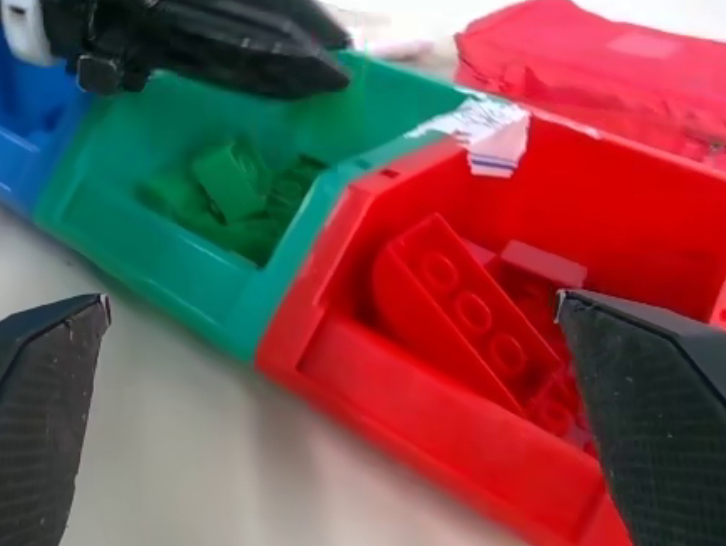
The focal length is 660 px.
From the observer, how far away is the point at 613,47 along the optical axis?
0.503 metres

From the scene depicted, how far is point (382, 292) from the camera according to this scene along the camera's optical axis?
202 millimetres

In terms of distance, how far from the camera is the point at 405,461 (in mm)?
196

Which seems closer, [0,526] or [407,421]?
[0,526]

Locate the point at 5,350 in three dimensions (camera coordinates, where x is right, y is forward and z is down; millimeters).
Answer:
(-40, 70, 9)

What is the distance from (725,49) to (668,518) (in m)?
0.546

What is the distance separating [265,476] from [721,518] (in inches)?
6.05

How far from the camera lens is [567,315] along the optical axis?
10.4 centimetres

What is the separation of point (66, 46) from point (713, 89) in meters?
0.403

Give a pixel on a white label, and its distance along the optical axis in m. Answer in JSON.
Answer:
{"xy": [495, 139], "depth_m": 0.265}

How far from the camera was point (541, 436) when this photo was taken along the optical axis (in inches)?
7.16

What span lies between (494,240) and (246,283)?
120 millimetres

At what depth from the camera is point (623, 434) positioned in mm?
88

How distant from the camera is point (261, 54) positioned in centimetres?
21.1

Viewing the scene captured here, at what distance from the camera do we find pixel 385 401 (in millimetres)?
199

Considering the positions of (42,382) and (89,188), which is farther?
(89,188)

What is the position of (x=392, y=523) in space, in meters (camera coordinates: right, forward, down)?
(0.008, 0.193, 0.073)

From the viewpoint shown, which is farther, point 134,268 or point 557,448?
point 134,268
